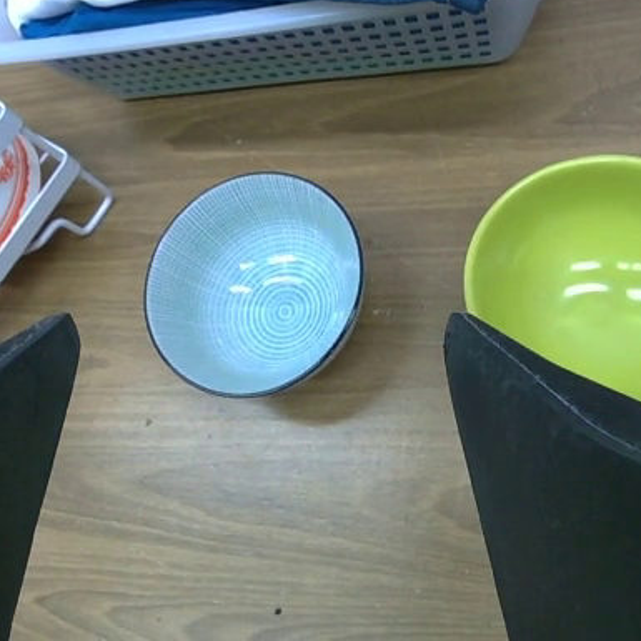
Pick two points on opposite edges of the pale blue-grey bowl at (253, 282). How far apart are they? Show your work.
True size ≈ 11.1 cm
Edge pixels: (253, 173), (253, 395)
Apparent size = 395 - 173 = 222 px
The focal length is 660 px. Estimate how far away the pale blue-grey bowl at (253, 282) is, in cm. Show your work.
Depth = focal length * true size / apparent size = 660 * 11.1 / 222 = 33.0 cm
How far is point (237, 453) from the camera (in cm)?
34.3
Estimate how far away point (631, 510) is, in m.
0.07
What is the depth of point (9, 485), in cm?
11.3
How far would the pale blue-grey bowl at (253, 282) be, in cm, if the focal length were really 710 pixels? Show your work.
Depth = focal length * true size / apparent size = 710 * 11.1 / 222 = 35.5 cm
